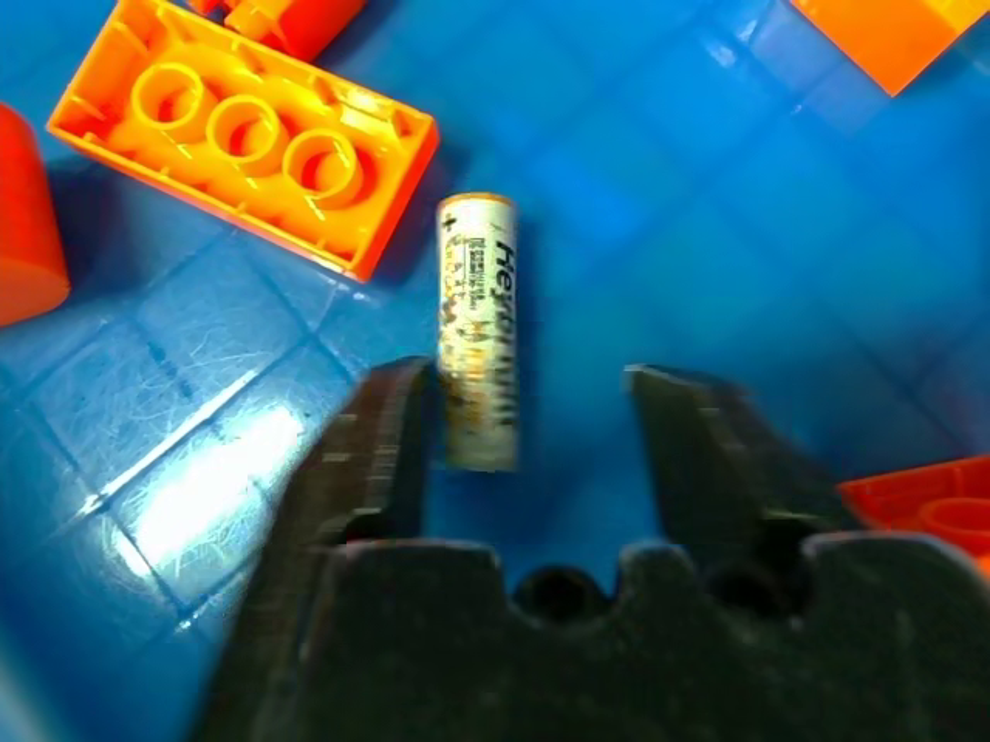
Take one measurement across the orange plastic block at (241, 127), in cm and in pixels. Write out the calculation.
Physical size ≈ 6.2 cm
Endpoints: (87, 56), (406, 204)
Apparent size = √((406 − 87)² + (204 − 56)²) = 352 px
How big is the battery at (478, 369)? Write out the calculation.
Physical size ≈ 4.9 cm
Endpoints: (477, 193), (480, 470)
Apparent size = √((480 − 477)² + (470 − 193)²) = 277 px
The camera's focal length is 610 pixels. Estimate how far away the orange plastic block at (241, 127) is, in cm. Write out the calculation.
Depth = focal length × physical size / apparent size = 610 × 6.2 / 352 = 10.7 cm
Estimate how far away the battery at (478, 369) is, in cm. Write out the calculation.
Depth = focal length × physical size / apparent size = 610 × 4.9 / 277 = 10.8 cm
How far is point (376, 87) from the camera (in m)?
0.12
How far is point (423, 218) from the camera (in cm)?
12.2
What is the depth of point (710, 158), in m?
0.13
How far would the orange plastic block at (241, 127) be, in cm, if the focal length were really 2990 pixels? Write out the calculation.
Depth = focal length × physical size / apparent size = 2990 × 6.2 / 352 = 52.7 cm
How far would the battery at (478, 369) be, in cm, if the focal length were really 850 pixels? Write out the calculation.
Depth = focal length × physical size / apparent size = 850 × 4.9 / 277 = 15.0 cm
